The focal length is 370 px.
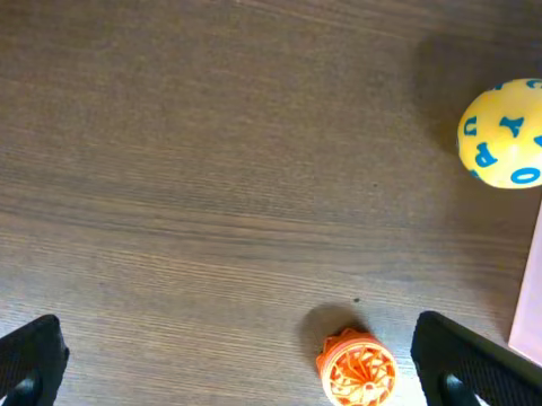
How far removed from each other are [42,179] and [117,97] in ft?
0.254

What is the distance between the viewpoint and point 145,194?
0.819 feet

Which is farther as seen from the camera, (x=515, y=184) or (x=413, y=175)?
(x=413, y=175)

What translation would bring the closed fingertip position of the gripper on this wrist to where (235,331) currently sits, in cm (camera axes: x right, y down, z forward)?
(-1.8, 5.9, 16.8)

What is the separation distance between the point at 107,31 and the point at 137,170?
9.7cm

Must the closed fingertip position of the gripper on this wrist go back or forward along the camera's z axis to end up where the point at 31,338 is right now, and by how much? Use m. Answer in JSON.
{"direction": "back", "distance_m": 0.018}

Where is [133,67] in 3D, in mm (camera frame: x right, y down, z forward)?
(-94, -93, 243)

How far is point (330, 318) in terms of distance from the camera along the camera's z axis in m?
0.270

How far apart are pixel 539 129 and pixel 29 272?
32.9 cm

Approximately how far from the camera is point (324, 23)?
0.256 meters

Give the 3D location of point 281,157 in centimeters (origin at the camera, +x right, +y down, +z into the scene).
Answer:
(0.7, -3.2, 25.9)

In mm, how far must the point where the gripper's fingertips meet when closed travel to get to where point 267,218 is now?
167

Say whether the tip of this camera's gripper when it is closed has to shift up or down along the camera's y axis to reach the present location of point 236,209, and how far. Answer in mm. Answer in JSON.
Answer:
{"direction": "up", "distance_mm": 30}

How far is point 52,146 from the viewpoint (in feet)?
0.788

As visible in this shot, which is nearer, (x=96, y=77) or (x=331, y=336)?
(x=96, y=77)

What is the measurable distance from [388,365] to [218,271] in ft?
0.431

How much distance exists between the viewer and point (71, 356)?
0.250 meters

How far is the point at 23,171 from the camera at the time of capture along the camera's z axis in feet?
0.784

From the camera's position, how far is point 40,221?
0.794 feet

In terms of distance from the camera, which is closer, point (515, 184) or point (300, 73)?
point (515, 184)

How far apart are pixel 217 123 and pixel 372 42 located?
122mm

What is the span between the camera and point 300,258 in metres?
0.265

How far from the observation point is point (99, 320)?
9.89 inches

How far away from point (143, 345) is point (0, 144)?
17.2 cm

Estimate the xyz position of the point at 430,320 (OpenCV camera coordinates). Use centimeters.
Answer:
(3.8, 2.9, 9.1)
